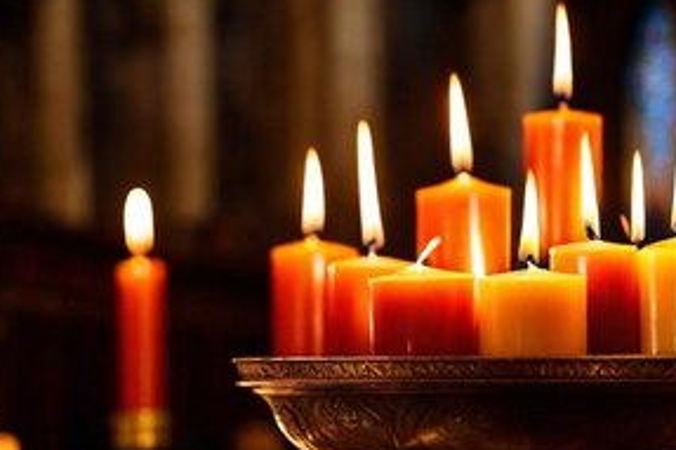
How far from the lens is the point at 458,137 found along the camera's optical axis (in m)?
2.48

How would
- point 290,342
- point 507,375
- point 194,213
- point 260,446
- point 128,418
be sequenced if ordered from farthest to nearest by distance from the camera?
point 194,213 → point 260,446 → point 128,418 → point 290,342 → point 507,375

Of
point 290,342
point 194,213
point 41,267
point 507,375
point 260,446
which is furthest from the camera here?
point 194,213

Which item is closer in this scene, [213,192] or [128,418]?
[128,418]

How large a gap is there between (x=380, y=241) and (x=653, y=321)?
0.33 m

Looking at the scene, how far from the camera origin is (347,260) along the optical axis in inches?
102

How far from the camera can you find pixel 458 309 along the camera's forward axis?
226 cm

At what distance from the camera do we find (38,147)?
16110 millimetres

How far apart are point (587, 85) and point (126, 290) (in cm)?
2545

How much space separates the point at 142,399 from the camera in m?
4.39

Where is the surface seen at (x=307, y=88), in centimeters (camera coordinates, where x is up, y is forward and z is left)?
(106, 1939, 24)

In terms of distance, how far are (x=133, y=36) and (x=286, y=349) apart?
15.4 metres

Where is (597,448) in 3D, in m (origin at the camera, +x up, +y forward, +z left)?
(-0.20, 2.21, -0.23)

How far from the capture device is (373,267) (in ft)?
8.03

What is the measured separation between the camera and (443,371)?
217 cm

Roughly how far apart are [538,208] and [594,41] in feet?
89.5

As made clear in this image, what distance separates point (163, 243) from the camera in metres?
15.5

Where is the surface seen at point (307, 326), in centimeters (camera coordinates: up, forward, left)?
(-10, 258, 3)

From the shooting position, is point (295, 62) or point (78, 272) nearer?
point (78, 272)

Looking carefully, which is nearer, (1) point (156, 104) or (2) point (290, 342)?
(2) point (290, 342)

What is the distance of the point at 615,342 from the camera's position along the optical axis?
2.38m

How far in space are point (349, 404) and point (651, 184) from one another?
29587 millimetres

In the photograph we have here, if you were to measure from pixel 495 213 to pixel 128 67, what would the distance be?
50.9 ft
